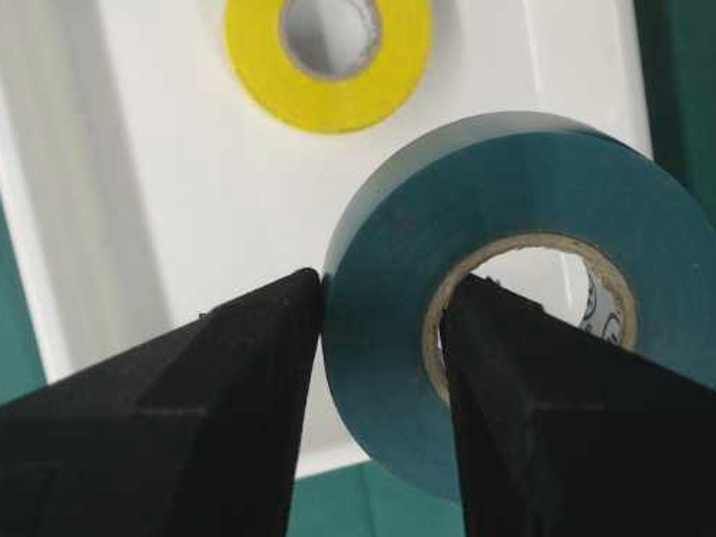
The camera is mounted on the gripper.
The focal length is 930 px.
1. Which is nearest the camera out of the yellow tape roll at (327, 27) and pixel (513, 354)?
[A] the yellow tape roll at (327, 27)
[B] pixel (513, 354)
B
2. Which has the larger distance to the camera, pixel (596, 350) or pixel (279, 20)?
[A] pixel (279, 20)
[B] pixel (596, 350)
A
3. Let me know whether the white case at (119, 196) is farther from the camera than 17 centimetres.
[A] Yes
[B] No
A
4. What's the camera's distance to pixel (222, 195)?
[A] 35.0 centimetres
[B] 71.0 centimetres
A
5. I'd like the distance from the camera to pixel (59, 0).
[A] 53.8 centimetres
[B] 32.9 centimetres
[C] 88.0 centimetres
B
